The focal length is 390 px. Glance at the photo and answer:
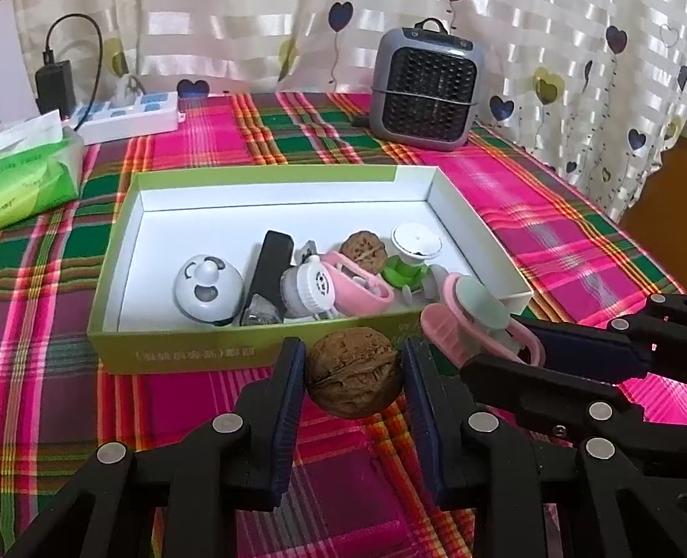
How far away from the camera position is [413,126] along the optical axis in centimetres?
39.5

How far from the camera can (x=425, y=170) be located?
0.308 metres

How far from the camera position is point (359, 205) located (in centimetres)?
31.0

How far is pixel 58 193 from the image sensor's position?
0.819ft

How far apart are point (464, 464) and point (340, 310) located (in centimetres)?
15.3

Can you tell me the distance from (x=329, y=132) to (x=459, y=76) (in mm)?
157

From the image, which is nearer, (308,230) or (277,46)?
(308,230)

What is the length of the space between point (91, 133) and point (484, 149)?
1.548 feet

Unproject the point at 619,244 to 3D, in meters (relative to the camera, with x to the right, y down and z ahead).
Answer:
(0.287, -0.030, 0.334)

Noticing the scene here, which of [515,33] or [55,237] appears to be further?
[515,33]

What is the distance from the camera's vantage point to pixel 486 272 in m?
0.256

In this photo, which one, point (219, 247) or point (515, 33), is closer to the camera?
point (219, 247)

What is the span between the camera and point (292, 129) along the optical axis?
407 mm

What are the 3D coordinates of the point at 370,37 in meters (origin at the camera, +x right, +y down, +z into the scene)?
(0.037, -0.341, 0.481)

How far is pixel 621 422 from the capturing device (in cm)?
7.9

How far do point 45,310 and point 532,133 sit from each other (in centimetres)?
79.4

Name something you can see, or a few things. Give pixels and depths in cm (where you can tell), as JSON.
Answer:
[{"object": "black bar", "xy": [270, 267], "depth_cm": 21.1}, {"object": "tissue pack", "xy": [13, 181]}, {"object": "plaid tablecloth", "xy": [3, 388]}, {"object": "lime green box", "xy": [175, 356], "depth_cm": 17.4}, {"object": "grey heater", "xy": [426, 95], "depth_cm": 37.1}, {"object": "brown wrinkled walnut", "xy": [353, 381], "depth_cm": 10.8}]

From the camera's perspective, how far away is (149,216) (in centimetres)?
26.7
